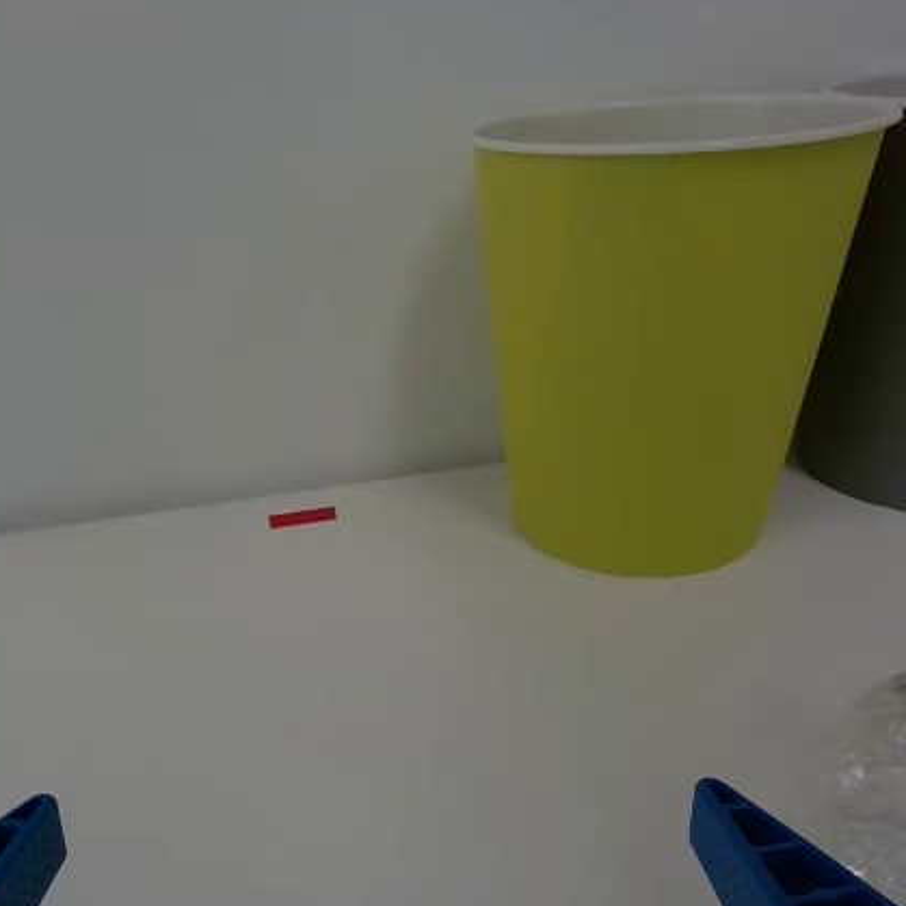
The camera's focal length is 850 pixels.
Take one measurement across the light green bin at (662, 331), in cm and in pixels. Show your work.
Real size ≈ 27.8 cm
Edge pixels: (683, 101), (727, 563)
Size in the image = √((727 - 683)² + (563 - 101)²) = 464 px
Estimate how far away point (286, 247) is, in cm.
53.9
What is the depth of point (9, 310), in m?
0.537
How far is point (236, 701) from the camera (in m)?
0.431
